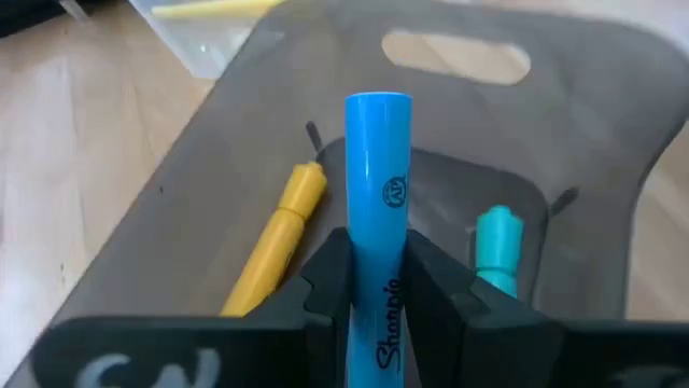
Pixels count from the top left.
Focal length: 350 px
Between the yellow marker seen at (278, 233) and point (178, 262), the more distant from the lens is the yellow marker seen at (278, 233).
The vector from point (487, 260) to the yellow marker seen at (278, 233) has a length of 3.6 inches.
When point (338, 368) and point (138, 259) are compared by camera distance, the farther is point (138, 259).
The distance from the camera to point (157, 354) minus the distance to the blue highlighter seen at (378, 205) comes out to -2.0 inches.
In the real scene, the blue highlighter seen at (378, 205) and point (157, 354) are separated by 2.4 inches, point to point.
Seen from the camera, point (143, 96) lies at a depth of 9.6 inches.
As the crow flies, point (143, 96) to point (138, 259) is 6.9 inches.
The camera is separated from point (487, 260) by 5.6 inches.
